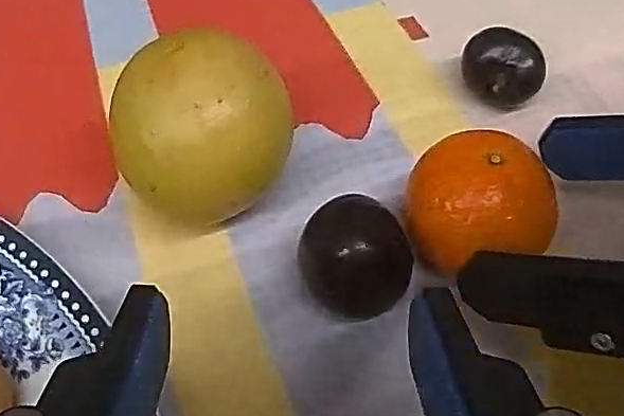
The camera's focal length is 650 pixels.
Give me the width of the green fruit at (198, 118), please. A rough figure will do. Around 5 cm
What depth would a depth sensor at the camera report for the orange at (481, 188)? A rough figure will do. Around 15 cm
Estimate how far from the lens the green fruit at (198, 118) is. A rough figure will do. Around 15 cm
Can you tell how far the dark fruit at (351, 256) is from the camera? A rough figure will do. Around 15 cm
